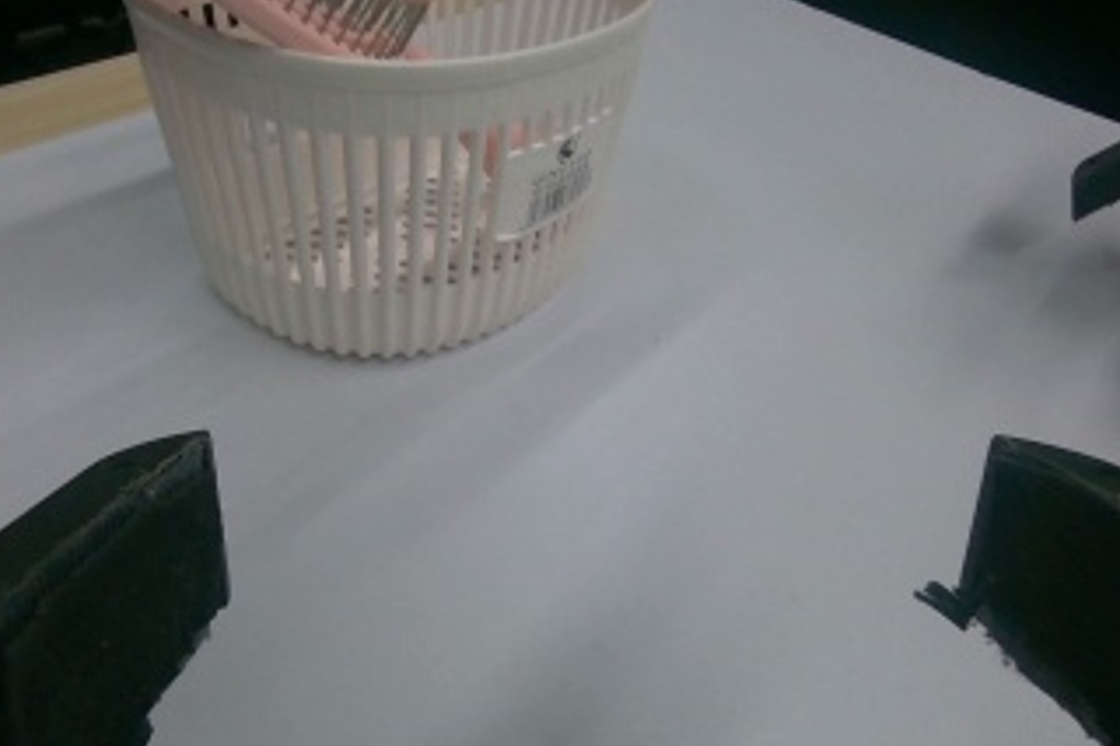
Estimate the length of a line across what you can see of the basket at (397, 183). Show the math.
Real span ≈ 13.1 cm
Edges: (176, 173), (607, 173)
Apparent span = 607 − 176 = 431 px
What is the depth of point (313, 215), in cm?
20.5
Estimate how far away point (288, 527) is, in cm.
20.5
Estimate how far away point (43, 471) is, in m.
0.207
